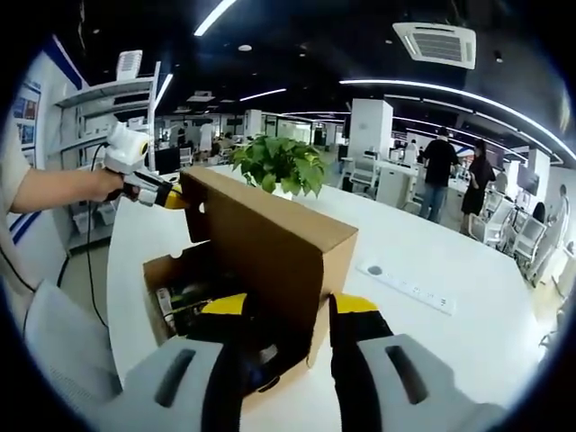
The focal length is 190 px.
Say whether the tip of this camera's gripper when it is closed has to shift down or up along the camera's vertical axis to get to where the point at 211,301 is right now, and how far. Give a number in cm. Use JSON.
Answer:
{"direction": "down", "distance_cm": 7.7}

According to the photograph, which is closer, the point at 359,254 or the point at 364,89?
the point at 359,254

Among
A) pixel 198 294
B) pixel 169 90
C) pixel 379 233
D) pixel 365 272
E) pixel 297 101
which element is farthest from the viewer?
pixel 297 101

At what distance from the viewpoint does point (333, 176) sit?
4.717m

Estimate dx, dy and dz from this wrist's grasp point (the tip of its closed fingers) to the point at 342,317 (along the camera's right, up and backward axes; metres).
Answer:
(0.015, 0.005, 0.049)

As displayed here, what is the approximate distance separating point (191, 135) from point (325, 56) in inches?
196.02

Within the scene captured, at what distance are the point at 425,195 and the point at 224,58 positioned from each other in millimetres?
4443

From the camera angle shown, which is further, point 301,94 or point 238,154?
point 301,94

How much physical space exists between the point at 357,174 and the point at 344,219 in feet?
8.788

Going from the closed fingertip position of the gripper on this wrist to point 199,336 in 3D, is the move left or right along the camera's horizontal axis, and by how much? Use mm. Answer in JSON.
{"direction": "left", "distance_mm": 49}

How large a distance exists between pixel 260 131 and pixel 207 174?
6.339 metres

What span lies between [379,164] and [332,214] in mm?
2623

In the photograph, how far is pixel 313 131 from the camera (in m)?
5.701

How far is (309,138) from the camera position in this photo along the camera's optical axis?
5.768m

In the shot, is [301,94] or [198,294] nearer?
[198,294]

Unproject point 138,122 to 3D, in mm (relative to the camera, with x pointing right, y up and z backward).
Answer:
(-2569, 1545, -2210)

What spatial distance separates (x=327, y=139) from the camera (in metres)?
5.727

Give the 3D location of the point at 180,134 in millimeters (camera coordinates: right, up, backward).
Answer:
(-3513, 2560, -5094)

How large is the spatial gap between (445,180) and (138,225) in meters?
2.990

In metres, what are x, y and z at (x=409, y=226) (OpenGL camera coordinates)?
(0.526, -0.058, -0.699)

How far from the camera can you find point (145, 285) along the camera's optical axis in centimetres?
32.1

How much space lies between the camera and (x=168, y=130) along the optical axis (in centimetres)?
496.5

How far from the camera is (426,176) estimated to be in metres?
2.061

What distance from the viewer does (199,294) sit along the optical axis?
10.07 inches

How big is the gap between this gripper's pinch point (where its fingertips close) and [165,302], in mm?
294

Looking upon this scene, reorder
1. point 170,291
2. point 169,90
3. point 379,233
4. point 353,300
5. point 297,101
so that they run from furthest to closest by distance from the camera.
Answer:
point 297,101 → point 169,90 → point 379,233 → point 170,291 → point 353,300

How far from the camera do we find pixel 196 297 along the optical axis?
0.251m
